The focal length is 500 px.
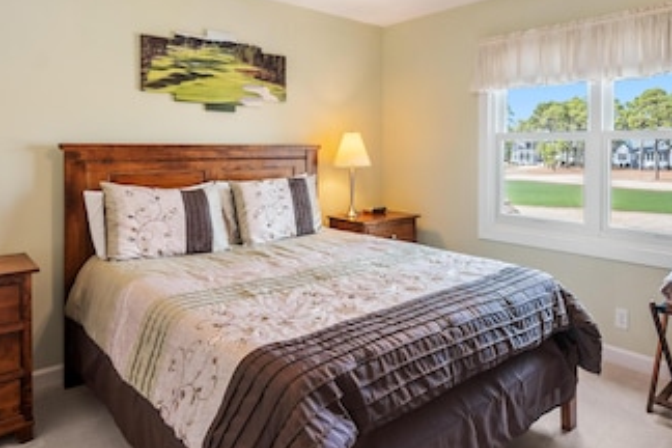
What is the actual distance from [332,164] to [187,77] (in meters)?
1.32

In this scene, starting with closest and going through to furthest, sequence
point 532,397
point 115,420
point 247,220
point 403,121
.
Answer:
point 532,397 → point 115,420 → point 247,220 → point 403,121

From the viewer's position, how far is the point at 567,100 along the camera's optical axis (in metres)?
3.17

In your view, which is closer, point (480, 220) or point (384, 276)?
point (384, 276)

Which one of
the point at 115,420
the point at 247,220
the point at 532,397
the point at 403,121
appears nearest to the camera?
the point at 532,397

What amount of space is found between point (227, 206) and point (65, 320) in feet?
3.52

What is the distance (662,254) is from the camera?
2.72m

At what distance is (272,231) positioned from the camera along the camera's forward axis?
11.0 ft

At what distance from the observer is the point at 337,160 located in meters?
3.98

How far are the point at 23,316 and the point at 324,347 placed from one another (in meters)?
1.66

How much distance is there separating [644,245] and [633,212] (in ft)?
0.74

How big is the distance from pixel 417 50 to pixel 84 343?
308 centimetres

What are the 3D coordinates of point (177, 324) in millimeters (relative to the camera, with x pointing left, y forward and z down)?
(555, 2017, 349)

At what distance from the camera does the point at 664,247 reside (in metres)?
2.74

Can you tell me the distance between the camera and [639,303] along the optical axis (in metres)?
2.85

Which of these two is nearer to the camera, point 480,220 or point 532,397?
point 532,397

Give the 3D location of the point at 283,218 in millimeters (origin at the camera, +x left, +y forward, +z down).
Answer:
(311, 3399, -60)

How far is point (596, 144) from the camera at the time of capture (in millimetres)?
3015

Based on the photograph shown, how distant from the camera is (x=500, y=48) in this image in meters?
3.35

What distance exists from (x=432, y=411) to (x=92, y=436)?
1.71m

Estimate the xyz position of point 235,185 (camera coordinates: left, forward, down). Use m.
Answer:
(0.62, 3.39, -0.28)

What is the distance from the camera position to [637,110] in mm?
2809

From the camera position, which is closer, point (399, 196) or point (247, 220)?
point (247, 220)
